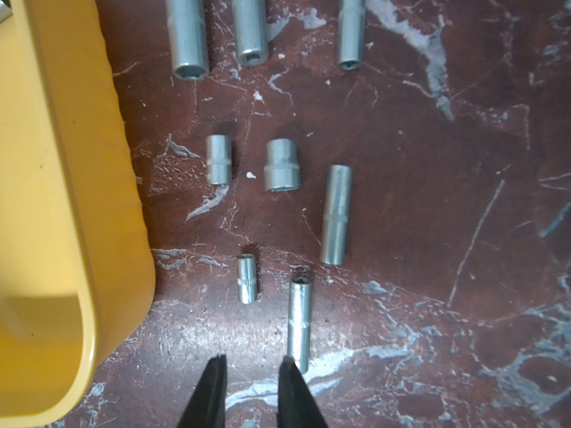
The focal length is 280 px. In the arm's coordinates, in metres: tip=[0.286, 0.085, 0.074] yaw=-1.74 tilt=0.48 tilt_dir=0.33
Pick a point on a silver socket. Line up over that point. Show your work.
Silver socket: at (281, 169)
Going straight down, the gripper lands at: (279, 303)
Error right in the image ≈ 0.002 m
Error up in the image ≈ 0.069 m
Image right, in the arm's axes = (cos(yaw), sin(yaw)) = (cos(-1.74), sin(-1.74)) = (-0.168, -0.986)
Image up, in the arm's axes = (-sin(yaw), cos(yaw)) = (0.986, -0.168)
Move = error right × image right + error up × image up = 0.002 × (-0.168, -0.986) + 0.069 × (0.986, -0.168) = (0.068, -0.014) m
New position = tip + move = (0.286, 0.085) + (0.068, -0.014) = (0.354, 0.071) m
Distance to move = √(0.068² + (-0.014)²) = 0.069 m
Lined up before moving (within 0.02 m)? 0.069 ≥ 0.02, so no
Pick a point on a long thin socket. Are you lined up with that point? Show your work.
Long thin socket: at (249, 5)
Going straight down, the gripper lands at: (279, 303)
Error right in the image ≈ -0.014 m
Error up in the image ≈ 0.144 m
Image right, in the arm's axes = (cos(yaw), sin(yaw)) = (cos(-1.74), sin(-1.74)) = (-0.168, -0.986)
Image up, in the arm's axes = (-sin(yaw), cos(yaw)) = (0.986, -0.168)
Move = error right × image right + error up × image up = -0.014 × (-0.168, -0.986) + 0.144 × (0.986, -0.168) = (0.144, -0.010) m
New position = tip + move = (0.286, 0.085) + (0.144, -0.010) = (0.430, 0.075) m
Distance to move = √(0.144² + (-0.010)²) = 0.144 m
Lined up (within 0.02 m)? 0.144 ≥ 0.02, so no
